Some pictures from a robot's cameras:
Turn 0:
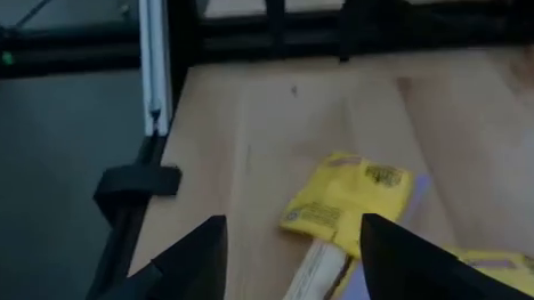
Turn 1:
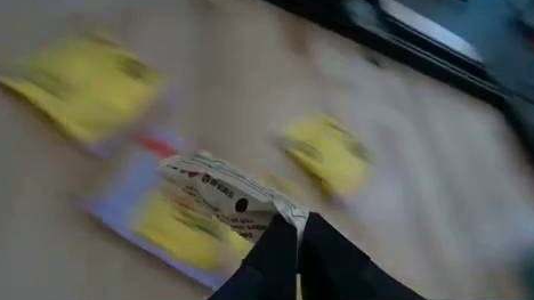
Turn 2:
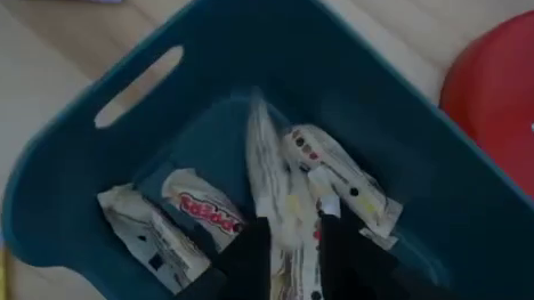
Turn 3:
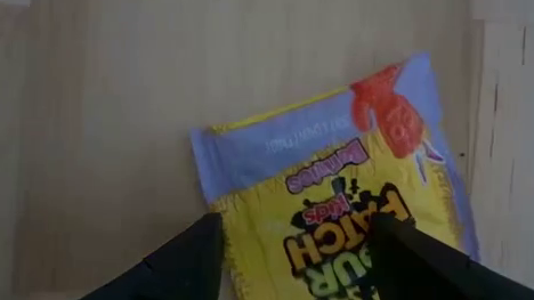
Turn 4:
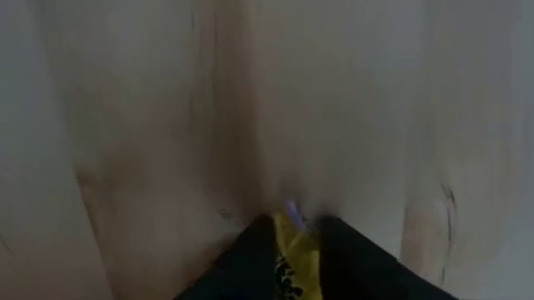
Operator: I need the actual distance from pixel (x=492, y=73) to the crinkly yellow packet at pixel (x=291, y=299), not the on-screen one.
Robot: Approx. 77 mm
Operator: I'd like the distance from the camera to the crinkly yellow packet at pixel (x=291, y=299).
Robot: Approx. 103 mm
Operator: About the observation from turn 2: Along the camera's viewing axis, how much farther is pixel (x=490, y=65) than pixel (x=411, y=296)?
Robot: Approx. 160 mm
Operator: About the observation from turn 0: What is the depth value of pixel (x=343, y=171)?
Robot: Approx. 246 mm
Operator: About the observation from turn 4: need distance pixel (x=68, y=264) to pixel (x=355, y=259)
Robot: Approx. 87 mm
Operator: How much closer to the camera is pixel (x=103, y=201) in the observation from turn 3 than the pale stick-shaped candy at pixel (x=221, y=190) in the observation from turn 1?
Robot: 21 mm
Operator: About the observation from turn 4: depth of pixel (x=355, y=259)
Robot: Approx. 74 mm
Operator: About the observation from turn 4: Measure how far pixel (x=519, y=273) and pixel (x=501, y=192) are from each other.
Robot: Approx. 30 mm
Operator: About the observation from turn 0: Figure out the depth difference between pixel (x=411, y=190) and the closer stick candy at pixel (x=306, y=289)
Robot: Approx. 45 mm
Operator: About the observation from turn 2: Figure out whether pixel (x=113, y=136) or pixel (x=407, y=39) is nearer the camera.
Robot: Pixel (x=113, y=136)
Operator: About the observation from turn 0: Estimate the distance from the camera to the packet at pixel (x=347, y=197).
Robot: Approx. 231 mm
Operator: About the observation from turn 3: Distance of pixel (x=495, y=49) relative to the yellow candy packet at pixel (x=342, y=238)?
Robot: Approx. 85 mm
